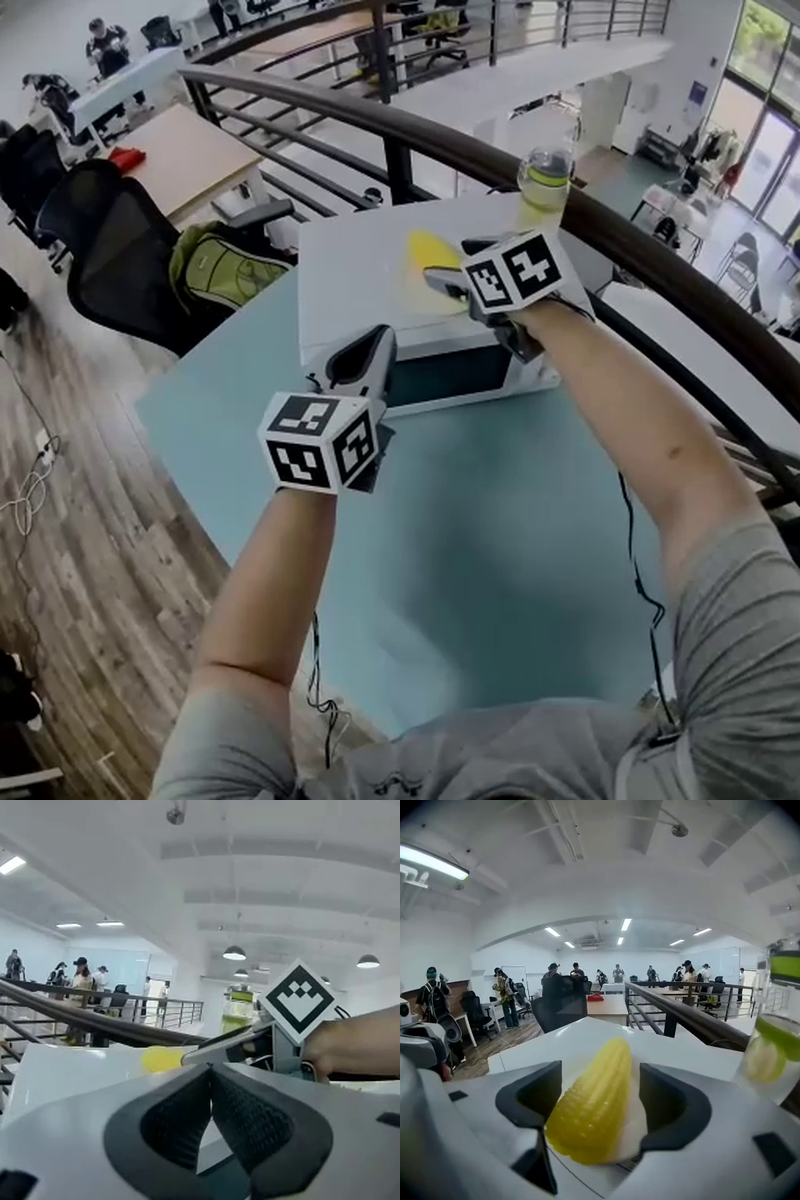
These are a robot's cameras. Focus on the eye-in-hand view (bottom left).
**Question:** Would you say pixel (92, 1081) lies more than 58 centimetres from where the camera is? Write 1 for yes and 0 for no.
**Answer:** 0

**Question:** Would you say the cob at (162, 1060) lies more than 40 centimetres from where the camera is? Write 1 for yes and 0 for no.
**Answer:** 0

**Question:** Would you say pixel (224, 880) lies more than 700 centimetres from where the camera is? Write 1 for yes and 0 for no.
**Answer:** 0

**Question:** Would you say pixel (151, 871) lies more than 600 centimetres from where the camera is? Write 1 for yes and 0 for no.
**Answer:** 0

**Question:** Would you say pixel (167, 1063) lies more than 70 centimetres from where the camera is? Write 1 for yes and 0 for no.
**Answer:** 0

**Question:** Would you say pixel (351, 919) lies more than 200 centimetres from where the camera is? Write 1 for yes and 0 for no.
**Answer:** 1

